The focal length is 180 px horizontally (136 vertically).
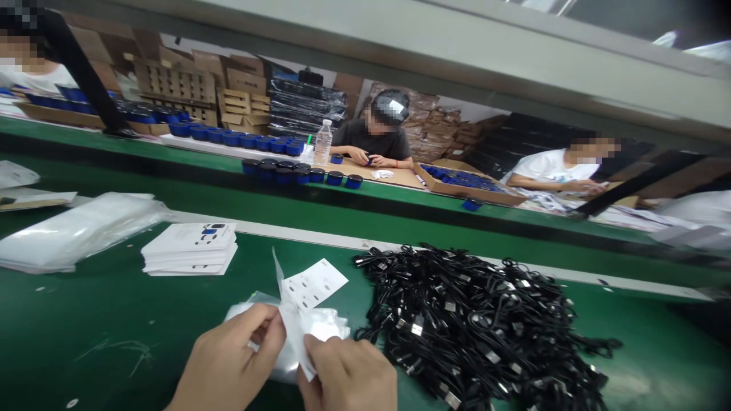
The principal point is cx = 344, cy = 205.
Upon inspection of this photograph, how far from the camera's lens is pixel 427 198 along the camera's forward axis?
75.9 cm

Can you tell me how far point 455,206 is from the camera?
2.508 feet

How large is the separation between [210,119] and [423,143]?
3.863 meters

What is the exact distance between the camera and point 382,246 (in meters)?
0.429

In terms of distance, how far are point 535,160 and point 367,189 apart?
136.8 cm

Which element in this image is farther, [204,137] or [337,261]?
[204,137]

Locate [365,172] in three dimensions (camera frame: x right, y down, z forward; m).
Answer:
(0.096, -0.203, 0.837)

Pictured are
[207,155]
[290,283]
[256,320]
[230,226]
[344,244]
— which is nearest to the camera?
[256,320]

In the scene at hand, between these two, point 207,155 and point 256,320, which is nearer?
point 256,320

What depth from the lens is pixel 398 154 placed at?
1.048 meters

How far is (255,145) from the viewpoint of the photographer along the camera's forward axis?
2.384 ft

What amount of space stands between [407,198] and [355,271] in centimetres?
48.6

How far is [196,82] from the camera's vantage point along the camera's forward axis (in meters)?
2.560

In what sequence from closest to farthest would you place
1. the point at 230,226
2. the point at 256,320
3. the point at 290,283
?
1. the point at 256,320
2. the point at 290,283
3. the point at 230,226

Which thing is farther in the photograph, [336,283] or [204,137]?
[204,137]

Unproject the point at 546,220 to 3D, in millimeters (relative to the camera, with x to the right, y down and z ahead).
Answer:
(960, 93, 848)

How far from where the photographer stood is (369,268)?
0.350m

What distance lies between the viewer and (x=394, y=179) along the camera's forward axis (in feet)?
2.704

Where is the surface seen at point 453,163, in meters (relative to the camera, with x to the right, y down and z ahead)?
(2.147, -1.109, 3.535)

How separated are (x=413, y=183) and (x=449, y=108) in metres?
3.473

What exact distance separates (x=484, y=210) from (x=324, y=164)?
770 millimetres

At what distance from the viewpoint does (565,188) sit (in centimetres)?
126.0

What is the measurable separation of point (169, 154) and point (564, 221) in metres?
1.733
